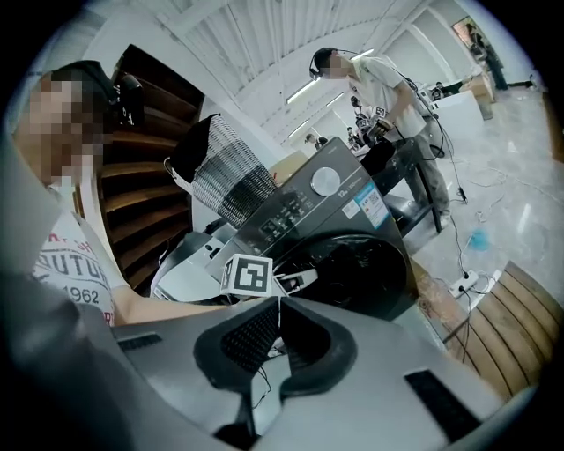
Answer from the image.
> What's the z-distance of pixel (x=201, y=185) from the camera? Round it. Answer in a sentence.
The distance from the camera to pixel (x=201, y=185) is 0.49 metres.
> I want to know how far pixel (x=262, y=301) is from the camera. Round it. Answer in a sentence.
The distance between the lens and pixel (x=262, y=301) is 0.10 metres.
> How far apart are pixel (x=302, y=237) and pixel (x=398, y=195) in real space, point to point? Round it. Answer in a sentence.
The direct distance between pixel (x=302, y=237) and pixel (x=398, y=195) works out to 1.40 metres.
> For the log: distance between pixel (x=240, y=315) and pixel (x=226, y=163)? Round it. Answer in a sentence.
Pixel (x=226, y=163) lies at a distance from pixel (x=240, y=315) of about 0.54 metres.
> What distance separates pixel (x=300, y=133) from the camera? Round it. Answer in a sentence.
In camera coordinates, pixel (x=300, y=133) has a depth of 4.50 metres.
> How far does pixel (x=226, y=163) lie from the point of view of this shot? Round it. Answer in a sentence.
The camera sees pixel (x=226, y=163) at a depth of 0.47 metres.
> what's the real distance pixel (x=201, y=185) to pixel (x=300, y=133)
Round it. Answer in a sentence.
The distance of pixel (x=201, y=185) from pixel (x=300, y=133) is about 5.43 metres.
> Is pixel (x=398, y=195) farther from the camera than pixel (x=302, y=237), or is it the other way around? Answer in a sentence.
Checking pixel (x=398, y=195) against pixel (x=302, y=237), the farther from the camera turns out to be pixel (x=398, y=195).
